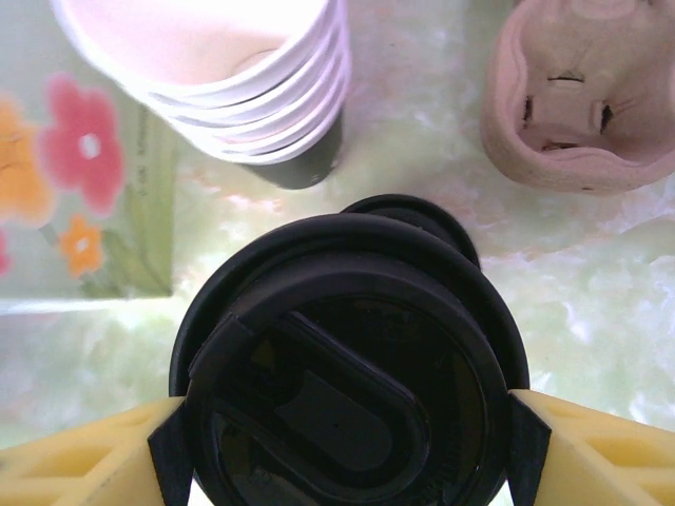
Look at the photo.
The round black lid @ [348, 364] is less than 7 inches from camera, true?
Yes.
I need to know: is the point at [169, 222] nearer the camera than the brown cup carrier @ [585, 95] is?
No.
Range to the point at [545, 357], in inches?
10.5 inches.
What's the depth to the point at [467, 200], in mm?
282 millimeters.
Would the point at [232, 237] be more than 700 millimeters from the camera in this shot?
No.
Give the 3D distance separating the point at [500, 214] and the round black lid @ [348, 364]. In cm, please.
22.7 centimeters.
